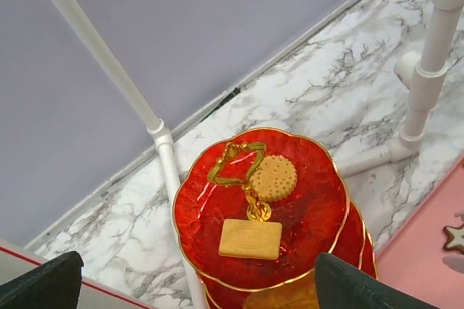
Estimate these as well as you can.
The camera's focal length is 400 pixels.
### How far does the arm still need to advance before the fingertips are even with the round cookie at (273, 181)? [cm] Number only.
18

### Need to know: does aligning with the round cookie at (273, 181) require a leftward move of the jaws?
Nope.

